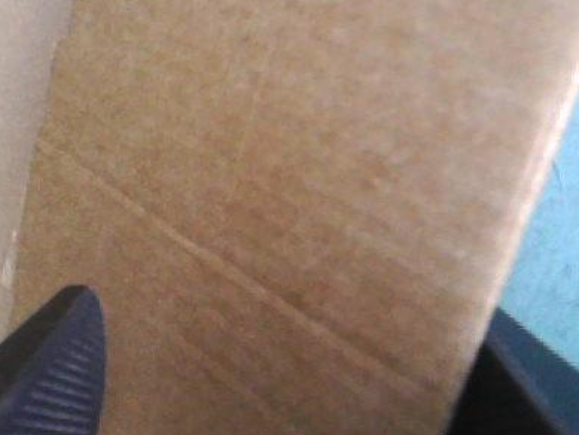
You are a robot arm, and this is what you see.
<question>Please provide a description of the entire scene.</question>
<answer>The view is a close-up of brown cardboard with a raised crease running diagonally across it. A blue surface is visible along the right side. Dark gripper fingertips appear at the lower left and lower right, and the one on the left has a ridged surface.</answer>
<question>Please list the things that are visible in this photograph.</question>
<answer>The photograph shows brown cardboard, a blue surface, and dark gripper fingertips at the lower edges.</answer>
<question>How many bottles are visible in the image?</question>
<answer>No bottles are visible.</answer>
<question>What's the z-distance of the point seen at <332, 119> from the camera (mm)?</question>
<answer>Approx. 108mm.</answer>
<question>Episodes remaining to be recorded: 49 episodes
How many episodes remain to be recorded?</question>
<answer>There are 49 episodes remaining to be recorded.</answer>
